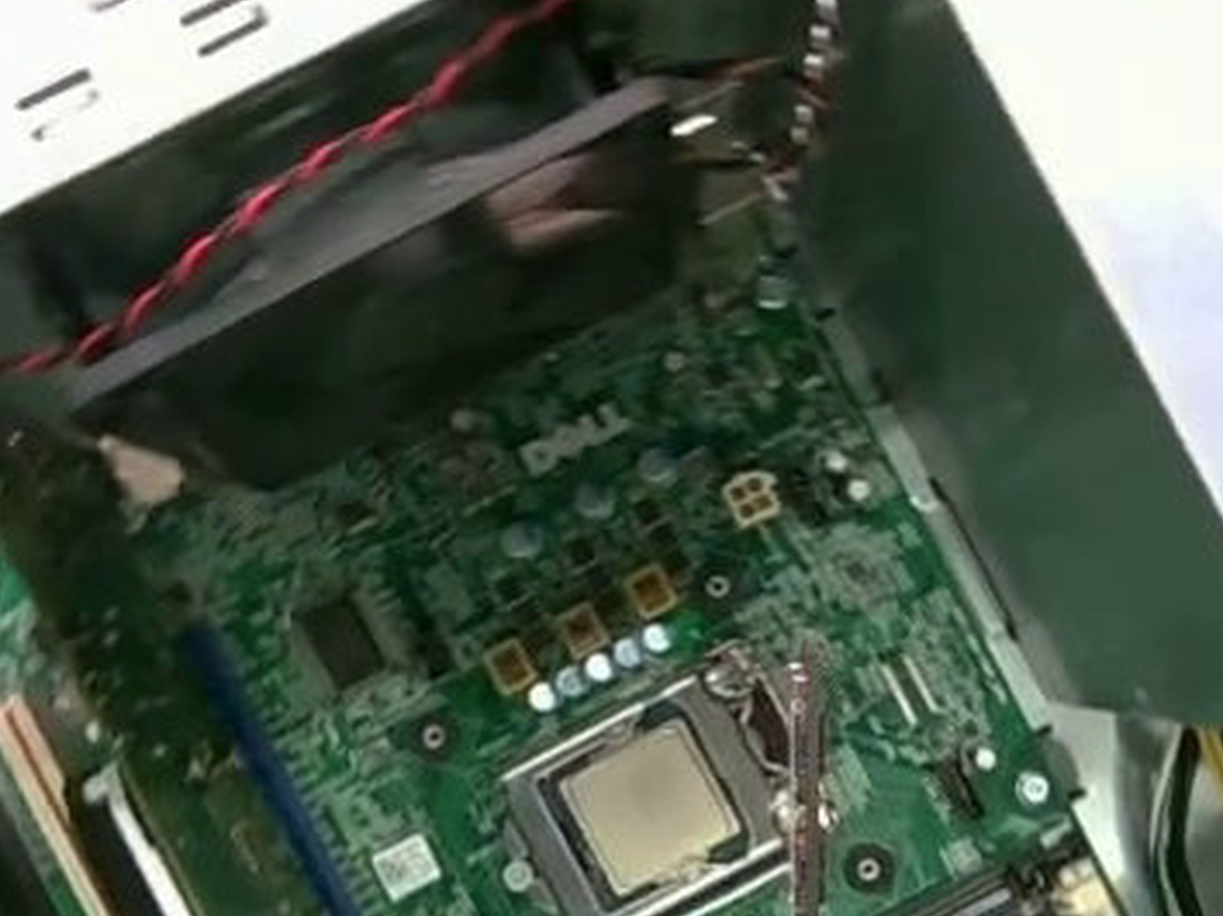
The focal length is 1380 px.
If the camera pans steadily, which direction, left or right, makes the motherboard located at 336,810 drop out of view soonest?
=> right
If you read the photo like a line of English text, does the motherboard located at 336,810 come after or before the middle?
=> before
